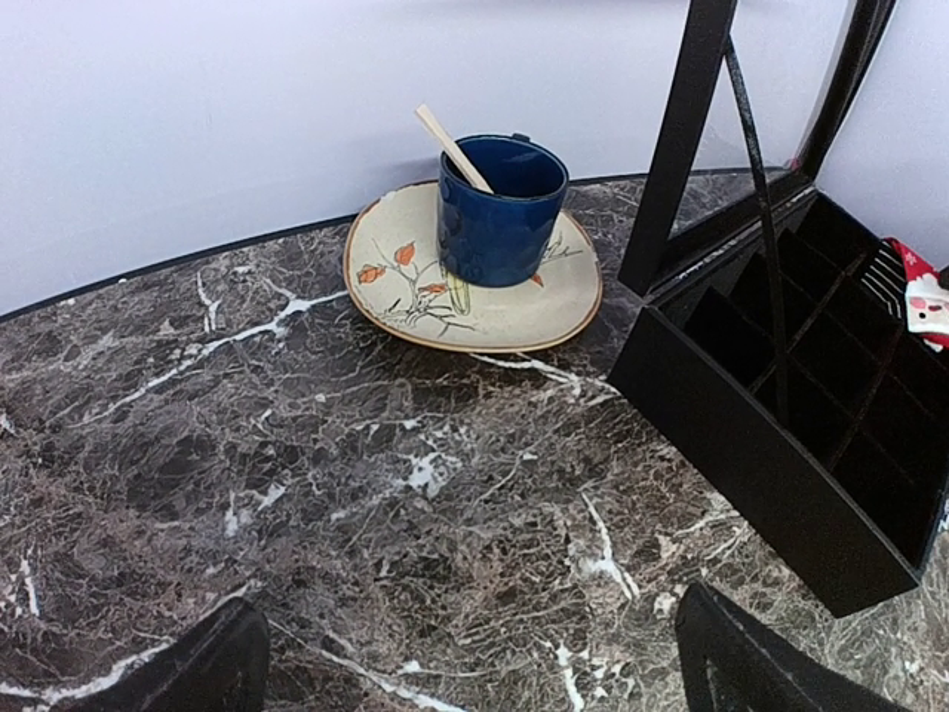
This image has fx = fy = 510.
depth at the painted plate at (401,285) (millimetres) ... 372
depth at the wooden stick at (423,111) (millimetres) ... 319
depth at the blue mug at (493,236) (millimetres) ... 333
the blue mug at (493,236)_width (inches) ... 3.3
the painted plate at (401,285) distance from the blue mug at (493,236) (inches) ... 3.2
